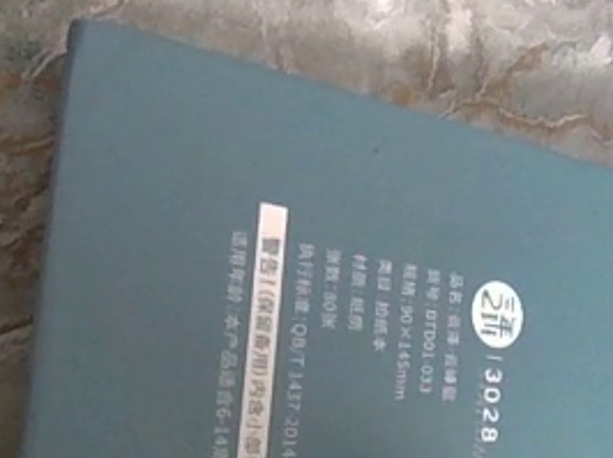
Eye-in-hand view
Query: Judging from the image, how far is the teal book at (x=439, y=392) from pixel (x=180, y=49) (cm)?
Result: 4.1cm
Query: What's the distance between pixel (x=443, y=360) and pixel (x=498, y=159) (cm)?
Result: 2.2cm
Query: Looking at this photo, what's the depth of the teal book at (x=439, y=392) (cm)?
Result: 9.0cm
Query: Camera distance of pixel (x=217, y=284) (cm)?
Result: 7.9cm
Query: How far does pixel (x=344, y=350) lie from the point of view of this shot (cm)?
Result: 8.5cm
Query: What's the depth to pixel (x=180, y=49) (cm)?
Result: 8.0cm
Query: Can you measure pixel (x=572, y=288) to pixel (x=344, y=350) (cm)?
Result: 3.1cm
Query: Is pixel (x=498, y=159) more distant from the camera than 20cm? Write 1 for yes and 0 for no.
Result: 0
